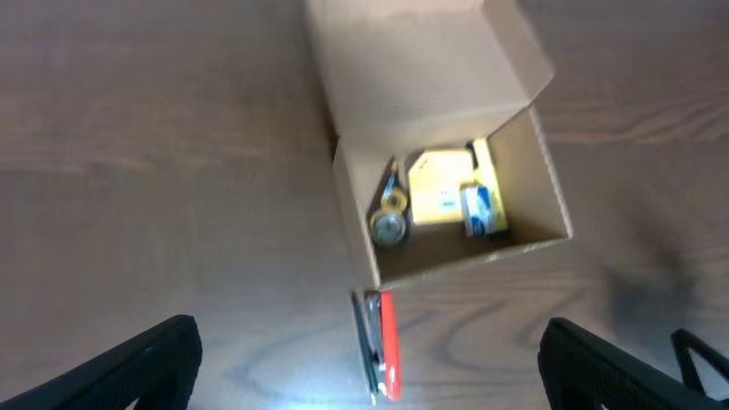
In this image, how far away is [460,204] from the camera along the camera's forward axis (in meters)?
0.412

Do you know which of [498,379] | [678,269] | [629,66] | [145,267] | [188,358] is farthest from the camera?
[629,66]

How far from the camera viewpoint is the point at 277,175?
402 millimetres

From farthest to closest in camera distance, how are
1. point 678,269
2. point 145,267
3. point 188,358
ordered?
1. point 678,269
2. point 145,267
3. point 188,358

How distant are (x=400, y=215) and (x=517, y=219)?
12.8 centimetres

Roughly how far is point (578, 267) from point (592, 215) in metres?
0.070

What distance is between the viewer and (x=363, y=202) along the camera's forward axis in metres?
0.411

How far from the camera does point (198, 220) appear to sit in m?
0.379

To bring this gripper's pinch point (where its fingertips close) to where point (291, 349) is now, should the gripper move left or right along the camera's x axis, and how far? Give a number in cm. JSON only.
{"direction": "left", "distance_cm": 7.7}

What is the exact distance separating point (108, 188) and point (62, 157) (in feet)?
0.181

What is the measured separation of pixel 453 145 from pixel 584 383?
0.377m

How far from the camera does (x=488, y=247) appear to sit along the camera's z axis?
42.1 cm

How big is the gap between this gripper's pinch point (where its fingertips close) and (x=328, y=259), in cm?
30.4

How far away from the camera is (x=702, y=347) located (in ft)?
1.050

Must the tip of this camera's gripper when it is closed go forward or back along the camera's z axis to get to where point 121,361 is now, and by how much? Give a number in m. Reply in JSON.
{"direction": "back", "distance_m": 0.027}

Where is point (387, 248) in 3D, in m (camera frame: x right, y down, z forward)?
(0.022, 0.047, 0.407)

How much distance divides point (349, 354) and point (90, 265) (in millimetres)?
268

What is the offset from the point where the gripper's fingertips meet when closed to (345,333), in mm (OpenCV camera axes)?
(-22, 99, 290)

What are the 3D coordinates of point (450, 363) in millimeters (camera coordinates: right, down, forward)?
(89, 171, 398)

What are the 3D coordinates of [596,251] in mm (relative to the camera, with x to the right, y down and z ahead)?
(284, 57, 456)

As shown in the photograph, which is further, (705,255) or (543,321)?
(705,255)

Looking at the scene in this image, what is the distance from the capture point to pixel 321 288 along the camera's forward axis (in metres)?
0.389

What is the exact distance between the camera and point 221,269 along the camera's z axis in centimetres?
37.5

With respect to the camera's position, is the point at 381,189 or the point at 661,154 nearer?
the point at 381,189

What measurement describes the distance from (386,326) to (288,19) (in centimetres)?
36.7

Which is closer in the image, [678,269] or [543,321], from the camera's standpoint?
[543,321]

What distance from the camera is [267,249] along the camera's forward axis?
0.386 meters
